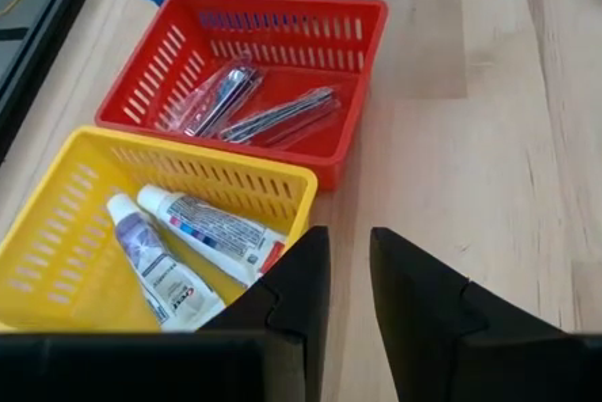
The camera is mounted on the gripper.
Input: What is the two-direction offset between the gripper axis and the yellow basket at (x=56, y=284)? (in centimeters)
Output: It's 15.6 centimeters left and 8.9 centimeters down.
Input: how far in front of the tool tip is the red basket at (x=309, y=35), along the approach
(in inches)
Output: About 8.0 inches along the axis.
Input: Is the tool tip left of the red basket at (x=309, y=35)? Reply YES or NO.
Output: NO
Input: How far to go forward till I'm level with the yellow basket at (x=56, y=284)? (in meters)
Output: About 0.115 meters.
